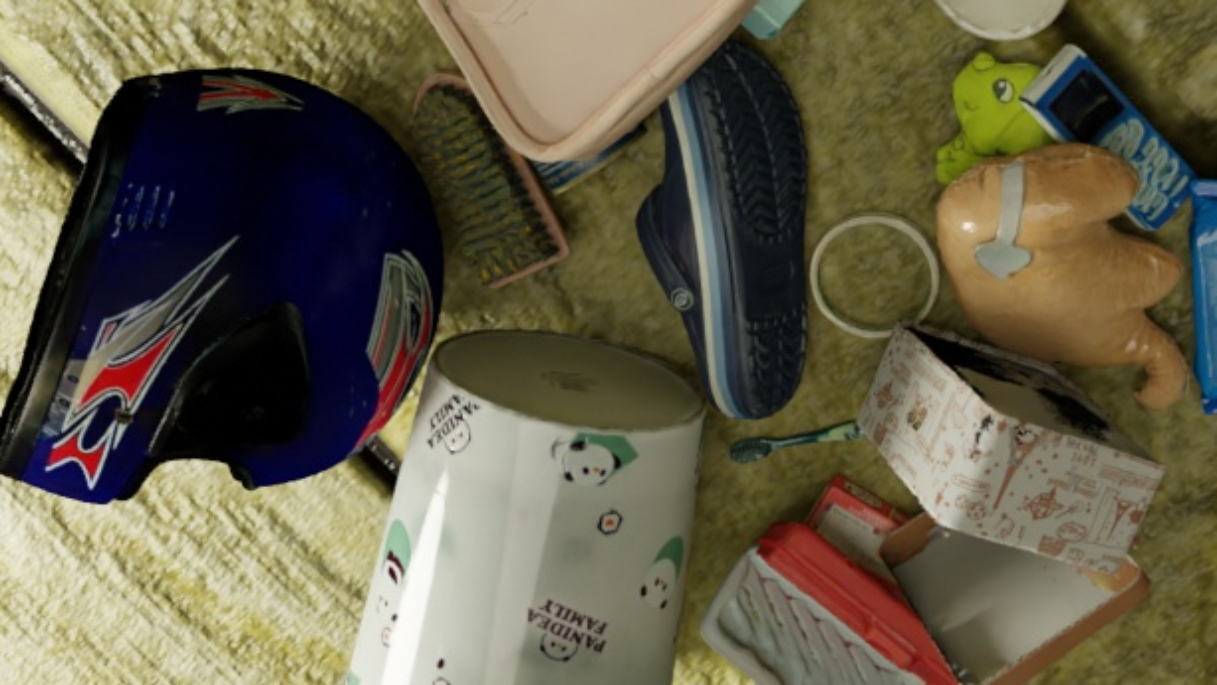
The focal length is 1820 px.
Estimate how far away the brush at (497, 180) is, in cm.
120.6
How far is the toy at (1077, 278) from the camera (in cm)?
115.3
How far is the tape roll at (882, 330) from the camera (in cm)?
120.9
